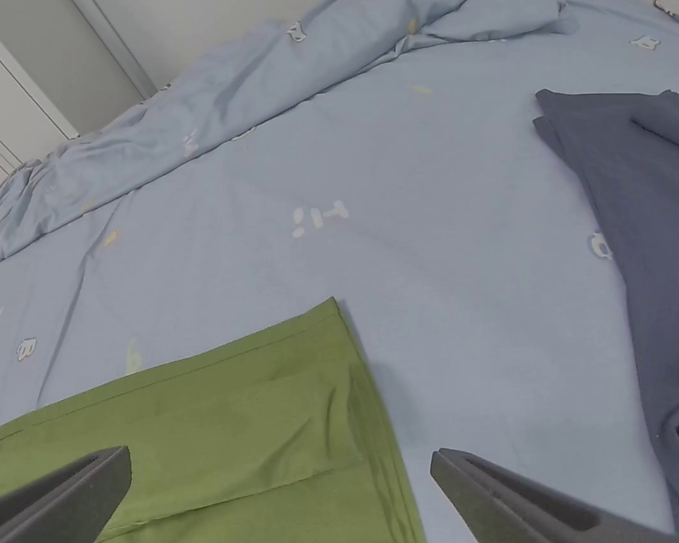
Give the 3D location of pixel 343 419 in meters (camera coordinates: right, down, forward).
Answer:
(0.004, 0.076, 0.162)

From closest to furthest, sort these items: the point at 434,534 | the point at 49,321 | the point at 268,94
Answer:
1. the point at 434,534
2. the point at 49,321
3. the point at 268,94

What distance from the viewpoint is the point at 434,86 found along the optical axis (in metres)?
0.365

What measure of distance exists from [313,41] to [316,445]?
1.679 feet

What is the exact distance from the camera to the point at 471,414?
0.518 feet

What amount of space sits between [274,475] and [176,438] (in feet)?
0.232

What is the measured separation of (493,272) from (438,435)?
104 millimetres

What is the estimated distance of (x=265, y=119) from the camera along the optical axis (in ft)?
1.436

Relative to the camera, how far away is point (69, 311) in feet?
1.010

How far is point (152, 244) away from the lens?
33.4cm

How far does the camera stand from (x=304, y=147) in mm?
358

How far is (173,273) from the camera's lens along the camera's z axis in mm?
289

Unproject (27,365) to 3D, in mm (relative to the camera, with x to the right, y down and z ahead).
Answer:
(-372, 111, 276)

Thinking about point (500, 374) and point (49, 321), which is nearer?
point (500, 374)

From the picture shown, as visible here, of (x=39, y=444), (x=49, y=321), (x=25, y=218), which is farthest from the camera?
(x=25, y=218)

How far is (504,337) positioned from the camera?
0.584 ft

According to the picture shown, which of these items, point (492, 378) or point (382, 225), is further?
point (382, 225)

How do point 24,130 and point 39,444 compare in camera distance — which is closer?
point 39,444

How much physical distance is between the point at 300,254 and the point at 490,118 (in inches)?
9.01

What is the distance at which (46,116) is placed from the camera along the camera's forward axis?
0.786m

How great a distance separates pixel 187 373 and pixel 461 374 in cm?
17.9

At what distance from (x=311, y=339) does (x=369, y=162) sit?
18.2cm

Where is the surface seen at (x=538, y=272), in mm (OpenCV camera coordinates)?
(124, -1, 195)
